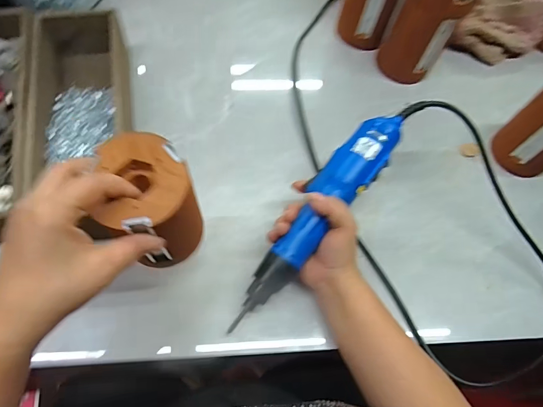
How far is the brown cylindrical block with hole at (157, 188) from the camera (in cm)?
31.2
